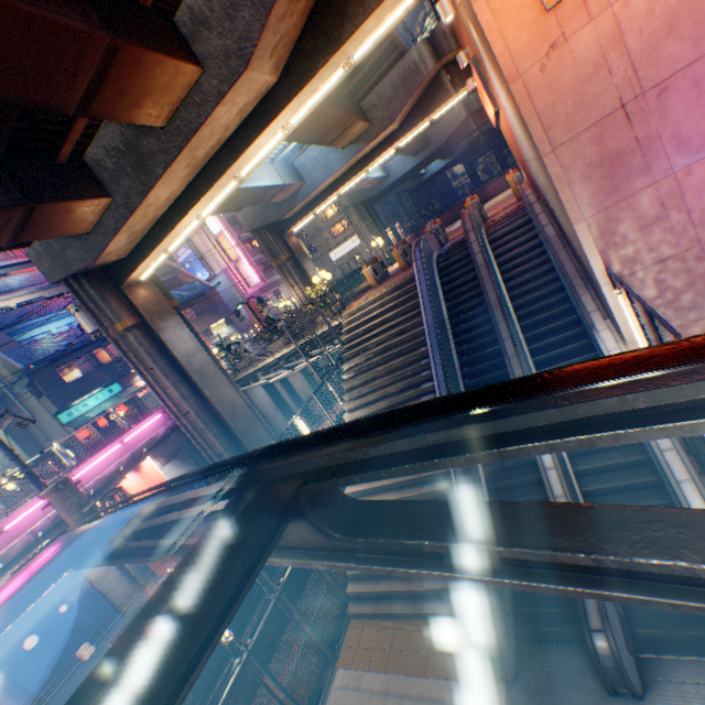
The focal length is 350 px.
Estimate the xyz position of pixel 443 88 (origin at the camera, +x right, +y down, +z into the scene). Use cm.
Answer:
(510, -1479, 1977)

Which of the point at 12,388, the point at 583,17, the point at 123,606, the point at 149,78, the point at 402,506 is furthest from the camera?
the point at 12,388

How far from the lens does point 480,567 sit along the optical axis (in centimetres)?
182

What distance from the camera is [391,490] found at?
10.3 metres

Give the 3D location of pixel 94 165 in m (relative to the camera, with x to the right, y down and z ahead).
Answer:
(-8.31, -6.00, 11.34)

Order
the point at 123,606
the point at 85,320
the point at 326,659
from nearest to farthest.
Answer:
the point at 326,659
the point at 123,606
the point at 85,320

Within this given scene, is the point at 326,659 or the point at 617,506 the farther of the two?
the point at 326,659

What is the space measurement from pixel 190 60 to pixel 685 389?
1158 centimetres

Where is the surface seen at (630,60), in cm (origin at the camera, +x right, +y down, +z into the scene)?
(477, -501, 604)

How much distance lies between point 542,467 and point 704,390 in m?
7.29

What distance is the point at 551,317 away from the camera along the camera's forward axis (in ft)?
32.4

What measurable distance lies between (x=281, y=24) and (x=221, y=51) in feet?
5.13

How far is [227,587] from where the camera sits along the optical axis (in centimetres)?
177

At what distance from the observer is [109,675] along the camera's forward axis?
1.28 meters

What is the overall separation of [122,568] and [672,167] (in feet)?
62.7

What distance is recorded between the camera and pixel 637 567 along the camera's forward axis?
1.43 m

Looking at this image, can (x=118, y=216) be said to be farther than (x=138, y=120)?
Yes

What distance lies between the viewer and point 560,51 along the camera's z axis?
20.6ft

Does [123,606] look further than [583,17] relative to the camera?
Yes

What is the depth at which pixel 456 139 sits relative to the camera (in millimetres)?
38969

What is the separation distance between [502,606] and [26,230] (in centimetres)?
1590

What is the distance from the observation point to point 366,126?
66.8 ft

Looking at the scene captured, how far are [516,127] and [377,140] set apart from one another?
14386 millimetres
